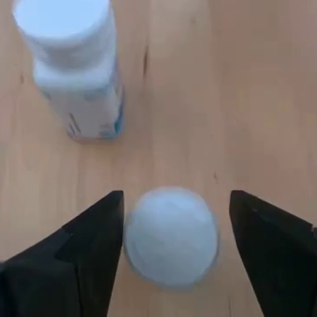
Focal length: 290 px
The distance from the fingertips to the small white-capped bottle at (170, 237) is 0.7 inches.
